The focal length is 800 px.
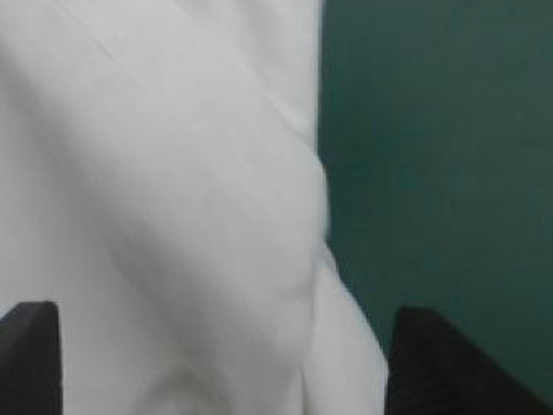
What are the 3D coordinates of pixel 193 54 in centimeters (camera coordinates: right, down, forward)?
(-2.1, -3.9, 19.9)

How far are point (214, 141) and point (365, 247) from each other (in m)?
0.054

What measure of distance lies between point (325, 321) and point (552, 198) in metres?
0.069

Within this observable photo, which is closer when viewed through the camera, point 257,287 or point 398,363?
point 398,363

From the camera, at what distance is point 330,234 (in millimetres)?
220

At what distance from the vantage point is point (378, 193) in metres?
0.217

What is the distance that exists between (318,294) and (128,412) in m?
0.066

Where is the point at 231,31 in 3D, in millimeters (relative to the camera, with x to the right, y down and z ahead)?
(-11, -45, 202)

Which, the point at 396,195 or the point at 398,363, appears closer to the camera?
the point at 398,363

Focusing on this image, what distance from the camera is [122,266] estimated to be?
0.209 m

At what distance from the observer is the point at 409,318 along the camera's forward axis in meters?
0.116

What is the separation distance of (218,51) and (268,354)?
0.251ft

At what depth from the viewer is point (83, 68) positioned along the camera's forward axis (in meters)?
0.194

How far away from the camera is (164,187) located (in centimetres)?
19.5

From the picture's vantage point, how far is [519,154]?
21.6 centimetres

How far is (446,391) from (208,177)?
10.7 centimetres

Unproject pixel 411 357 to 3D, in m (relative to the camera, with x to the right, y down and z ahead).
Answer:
(0.018, 0.020, 0.112)

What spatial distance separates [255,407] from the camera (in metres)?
0.204

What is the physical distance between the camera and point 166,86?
19.5 cm

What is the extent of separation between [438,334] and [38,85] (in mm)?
127
